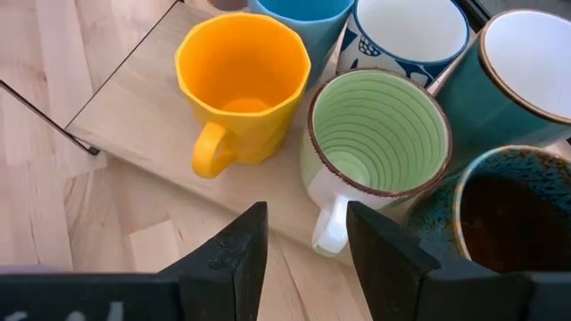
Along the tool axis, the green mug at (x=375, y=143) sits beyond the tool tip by 13 cm.
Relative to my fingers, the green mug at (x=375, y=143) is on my right.
